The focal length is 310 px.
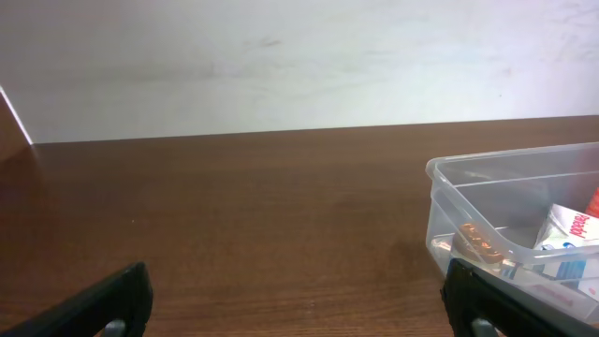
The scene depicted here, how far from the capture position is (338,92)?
0.592 m

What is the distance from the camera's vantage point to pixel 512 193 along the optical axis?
318 mm

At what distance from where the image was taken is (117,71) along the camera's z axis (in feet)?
1.848

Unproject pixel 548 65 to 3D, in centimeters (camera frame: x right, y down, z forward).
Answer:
(47.0, -19.6, 57.0)

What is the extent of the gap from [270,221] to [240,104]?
30.5 centimetres

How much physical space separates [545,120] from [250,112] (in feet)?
1.970

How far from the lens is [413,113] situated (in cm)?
61.6

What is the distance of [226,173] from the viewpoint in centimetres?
48.5

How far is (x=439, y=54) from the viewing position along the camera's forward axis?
558mm

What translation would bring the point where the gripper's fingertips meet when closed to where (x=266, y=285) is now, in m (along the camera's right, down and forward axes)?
(-0.033, 0.079, 0.201)

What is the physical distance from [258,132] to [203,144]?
0.112 metres

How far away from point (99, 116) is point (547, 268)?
0.720 m

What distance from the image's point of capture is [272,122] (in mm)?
621

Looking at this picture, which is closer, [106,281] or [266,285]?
[106,281]

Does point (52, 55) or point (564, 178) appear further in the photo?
point (52, 55)

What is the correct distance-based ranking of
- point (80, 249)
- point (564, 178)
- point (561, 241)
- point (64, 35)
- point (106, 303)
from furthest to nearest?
point (64, 35)
point (80, 249)
point (564, 178)
point (561, 241)
point (106, 303)

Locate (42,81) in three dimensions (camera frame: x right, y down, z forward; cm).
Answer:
(-49.0, -16.6, 57.0)

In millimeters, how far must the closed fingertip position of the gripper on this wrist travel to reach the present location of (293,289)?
210

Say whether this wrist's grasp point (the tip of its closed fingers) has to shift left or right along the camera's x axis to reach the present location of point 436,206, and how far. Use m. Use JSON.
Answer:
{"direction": "right", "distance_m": 0.131}

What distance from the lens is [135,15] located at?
20.33 inches

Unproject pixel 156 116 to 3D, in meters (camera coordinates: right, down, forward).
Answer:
(-0.290, -0.106, 0.610)

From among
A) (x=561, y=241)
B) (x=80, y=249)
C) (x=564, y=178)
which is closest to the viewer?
(x=561, y=241)

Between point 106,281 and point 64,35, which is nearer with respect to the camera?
point 106,281

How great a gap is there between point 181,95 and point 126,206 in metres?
0.258

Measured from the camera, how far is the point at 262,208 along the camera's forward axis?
0.404 meters

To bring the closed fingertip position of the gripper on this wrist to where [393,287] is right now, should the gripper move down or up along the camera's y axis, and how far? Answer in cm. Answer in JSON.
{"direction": "down", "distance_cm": 7.8}

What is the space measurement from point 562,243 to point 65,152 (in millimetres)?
771
